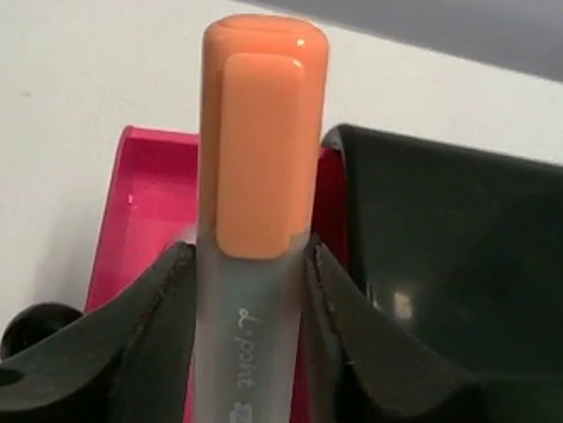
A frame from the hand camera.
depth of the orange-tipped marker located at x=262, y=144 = 12.5 cm
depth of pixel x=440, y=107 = 53.7 cm
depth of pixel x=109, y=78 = 46.0 cm
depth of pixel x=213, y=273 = 13.8 cm
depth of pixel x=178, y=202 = 27.6 cm
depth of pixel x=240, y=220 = 13.1 cm
